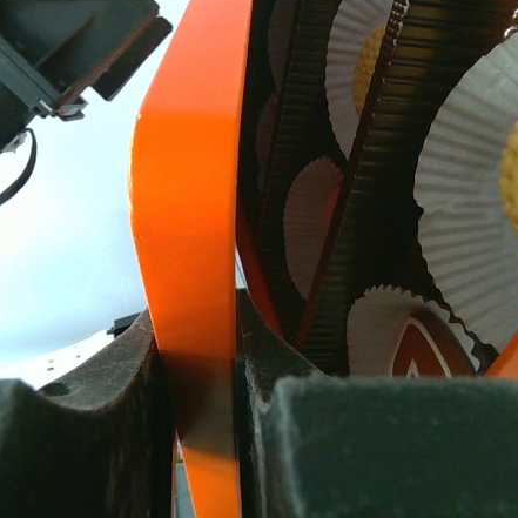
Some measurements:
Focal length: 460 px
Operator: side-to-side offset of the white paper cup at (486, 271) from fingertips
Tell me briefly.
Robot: About 8.9 cm right, I think.
